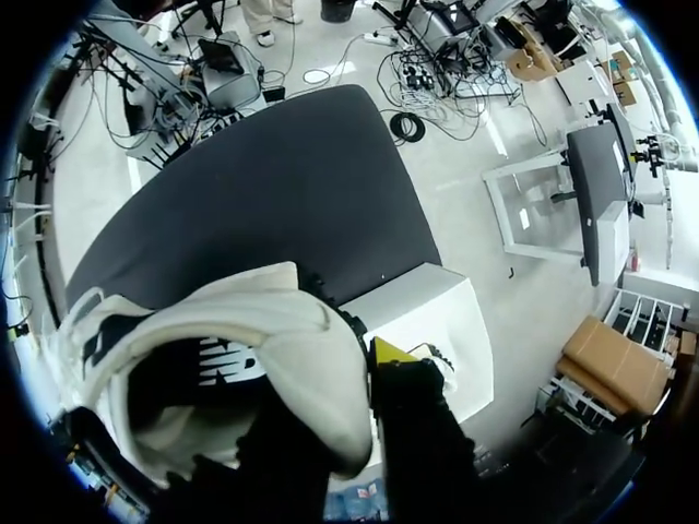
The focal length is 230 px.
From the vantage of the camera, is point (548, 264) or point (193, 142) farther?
point (548, 264)

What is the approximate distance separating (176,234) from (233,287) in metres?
0.373

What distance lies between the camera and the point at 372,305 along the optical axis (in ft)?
1.134

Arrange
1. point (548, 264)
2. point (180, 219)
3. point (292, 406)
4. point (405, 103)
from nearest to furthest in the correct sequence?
point (292, 406) < point (180, 219) < point (405, 103) < point (548, 264)

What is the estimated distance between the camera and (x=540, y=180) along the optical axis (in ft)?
4.239

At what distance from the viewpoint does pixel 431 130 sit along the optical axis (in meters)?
1.165

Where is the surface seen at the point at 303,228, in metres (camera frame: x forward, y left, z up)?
(0.386, 0.088, 0.048)

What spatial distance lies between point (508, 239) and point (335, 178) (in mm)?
1379

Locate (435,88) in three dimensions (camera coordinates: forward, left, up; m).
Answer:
(1.118, -0.515, 1.075)

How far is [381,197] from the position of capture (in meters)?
0.399

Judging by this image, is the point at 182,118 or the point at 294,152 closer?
the point at 294,152

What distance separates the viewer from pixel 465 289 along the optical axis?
0.291 m

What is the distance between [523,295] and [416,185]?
4.042 feet

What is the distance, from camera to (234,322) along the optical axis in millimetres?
74

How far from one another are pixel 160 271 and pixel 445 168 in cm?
138.1

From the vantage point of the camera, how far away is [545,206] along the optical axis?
1.336m

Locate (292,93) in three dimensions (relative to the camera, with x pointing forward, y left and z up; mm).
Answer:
(1018, 350, 917)

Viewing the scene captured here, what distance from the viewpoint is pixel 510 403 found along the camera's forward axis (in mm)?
1672

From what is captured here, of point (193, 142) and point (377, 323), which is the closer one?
point (377, 323)

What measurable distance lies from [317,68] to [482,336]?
4.898ft

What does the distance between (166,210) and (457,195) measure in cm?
136.2

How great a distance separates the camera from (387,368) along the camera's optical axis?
87 mm

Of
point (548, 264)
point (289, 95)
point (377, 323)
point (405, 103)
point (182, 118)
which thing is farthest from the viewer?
point (548, 264)
